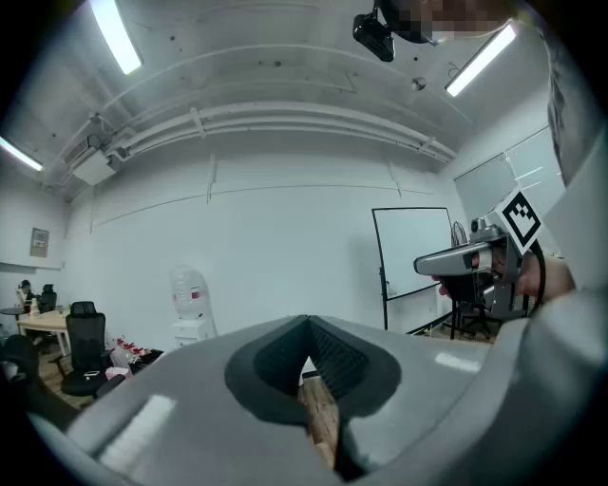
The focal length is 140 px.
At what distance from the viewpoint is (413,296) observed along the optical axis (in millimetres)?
1586

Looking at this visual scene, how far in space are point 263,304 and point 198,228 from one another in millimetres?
1051

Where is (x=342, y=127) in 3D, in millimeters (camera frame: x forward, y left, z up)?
(1384, -424, 1370)

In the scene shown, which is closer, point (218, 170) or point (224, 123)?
point (224, 123)

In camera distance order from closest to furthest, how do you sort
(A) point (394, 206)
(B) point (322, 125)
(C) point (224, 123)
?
(C) point (224, 123)
(B) point (322, 125)
(A) point (394, 206)

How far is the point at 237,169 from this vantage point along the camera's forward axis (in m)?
1.487

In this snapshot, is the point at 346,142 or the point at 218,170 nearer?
the point at 218,170

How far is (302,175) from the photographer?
5.258ft

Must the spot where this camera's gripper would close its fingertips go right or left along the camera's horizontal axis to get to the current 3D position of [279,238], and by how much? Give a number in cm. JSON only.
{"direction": "left", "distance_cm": 27.7}

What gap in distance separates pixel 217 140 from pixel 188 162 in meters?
0.489

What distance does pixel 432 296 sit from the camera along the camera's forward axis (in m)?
1.640

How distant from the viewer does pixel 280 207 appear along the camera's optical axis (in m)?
1.491

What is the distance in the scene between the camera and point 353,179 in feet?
5.637

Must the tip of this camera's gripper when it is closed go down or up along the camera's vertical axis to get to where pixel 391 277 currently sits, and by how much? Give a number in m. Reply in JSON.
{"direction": "down", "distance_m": 0.266}

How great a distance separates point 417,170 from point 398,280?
2172 millimetres

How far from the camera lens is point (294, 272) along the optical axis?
140.9 centimetres

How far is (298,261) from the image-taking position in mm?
1434

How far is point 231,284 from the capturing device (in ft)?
4.218

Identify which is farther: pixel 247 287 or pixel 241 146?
pixel 241 146

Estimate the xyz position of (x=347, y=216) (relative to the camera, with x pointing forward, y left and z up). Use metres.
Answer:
(1.609, -0.473, 0.316)

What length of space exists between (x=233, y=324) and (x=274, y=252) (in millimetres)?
841

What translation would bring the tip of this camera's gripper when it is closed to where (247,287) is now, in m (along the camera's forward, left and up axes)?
(1.200, 0.581, -0.367)

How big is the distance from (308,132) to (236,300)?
7.623 feet

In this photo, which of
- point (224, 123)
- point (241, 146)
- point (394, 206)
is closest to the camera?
point (224, 123)

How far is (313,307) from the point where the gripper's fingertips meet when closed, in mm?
1407

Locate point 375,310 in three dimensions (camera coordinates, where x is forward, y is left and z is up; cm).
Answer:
(148.9, -80.8, -77.9)

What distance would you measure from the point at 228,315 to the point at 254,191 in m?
1.326
